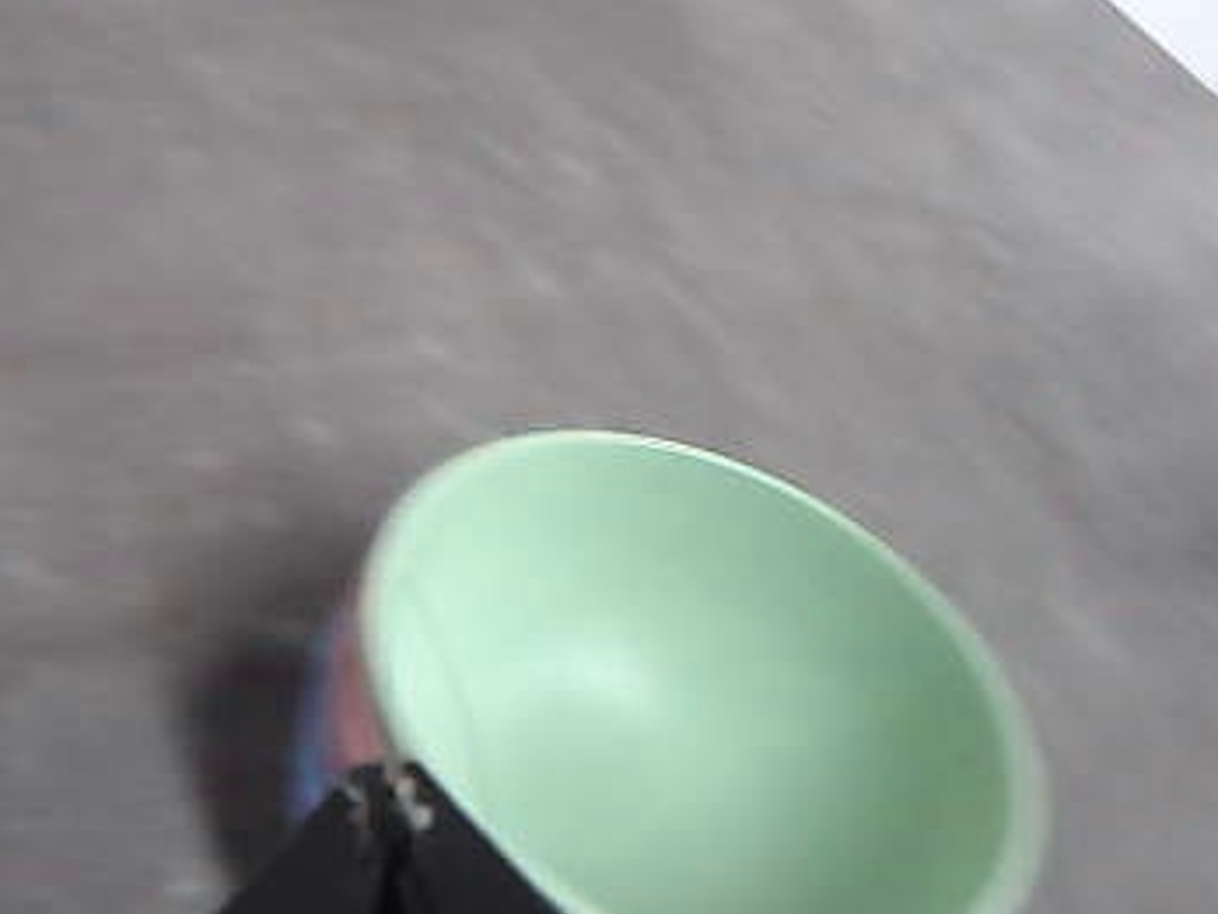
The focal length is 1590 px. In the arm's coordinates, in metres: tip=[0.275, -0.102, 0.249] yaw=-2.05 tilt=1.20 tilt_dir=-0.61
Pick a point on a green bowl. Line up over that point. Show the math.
Green bowl: pixel (691, 695)
Spot straight below the gripper: below the image
Error right in the image ≈ 0.145 m
Error up in the image ≈ 0.194 m
Image right, in the arm's axes = (cos(yaw), sin(yaw)) = (cos(-2.05), sin(-2.05)) = (-0.461, -0.887)
Image up, in the arm's axes = (-sin(yaw), cos(yaw)) = (0.887, -0.461)
Move = error right × image right + error up × image up = 0.145 × (-0.461, -0.887) + 0.194 × (0.887, -0.461) = (0.105, -0.218) m
Goal = tip + move = (0.275, -0.102) + (0.105, -0.218) = (0.380, -0.320) m
Length of the move = √(0.105² + (-0.218)²) = 0.242 m
Lined up to begin with (within 0.02 m)? 0.242 ≥ 0.02, so no
